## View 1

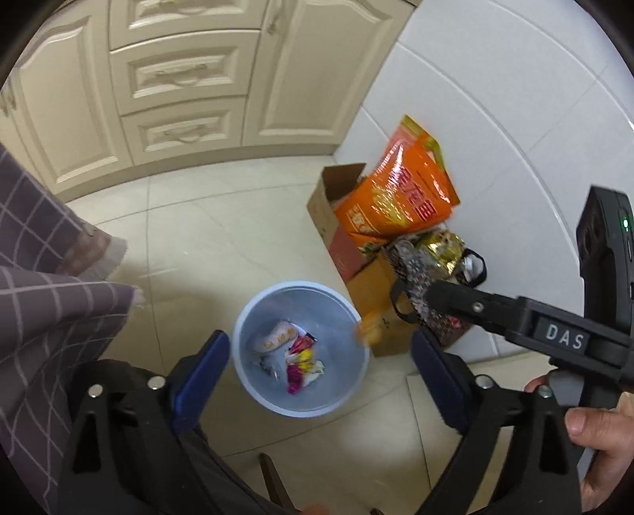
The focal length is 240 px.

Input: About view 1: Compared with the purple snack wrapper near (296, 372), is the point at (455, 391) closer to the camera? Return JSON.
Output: {"answer": true}
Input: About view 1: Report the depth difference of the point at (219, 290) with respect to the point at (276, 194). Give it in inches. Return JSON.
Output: {"answer_in": -7.7}
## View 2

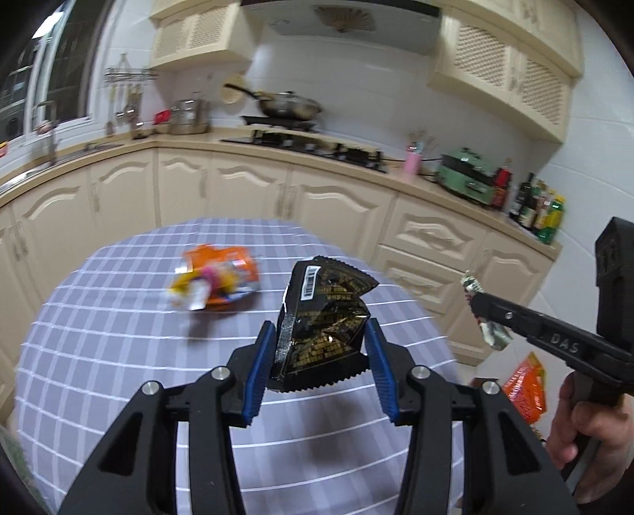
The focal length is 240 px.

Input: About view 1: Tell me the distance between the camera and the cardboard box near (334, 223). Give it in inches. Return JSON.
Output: {"answer_in": 27.0}
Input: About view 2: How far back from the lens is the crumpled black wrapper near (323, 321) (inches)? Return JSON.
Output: {"answer_in": 4.7}
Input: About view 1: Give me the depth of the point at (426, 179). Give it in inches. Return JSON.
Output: {"answer_in": 22.9}
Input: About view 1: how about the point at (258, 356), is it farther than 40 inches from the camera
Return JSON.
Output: {"answer": false}
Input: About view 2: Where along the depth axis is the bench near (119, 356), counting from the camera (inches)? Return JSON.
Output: {"answer_in": 6.9}
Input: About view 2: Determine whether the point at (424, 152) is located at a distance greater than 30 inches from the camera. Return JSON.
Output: {"answer": true}
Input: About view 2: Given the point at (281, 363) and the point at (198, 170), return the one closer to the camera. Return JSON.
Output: {"answer": "point at (281, 363)"}
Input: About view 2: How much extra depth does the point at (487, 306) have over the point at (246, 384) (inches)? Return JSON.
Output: {"answer_in": 3.3}
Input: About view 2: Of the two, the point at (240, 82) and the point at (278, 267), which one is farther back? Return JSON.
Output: {"answer": "point at (240, 82)"}
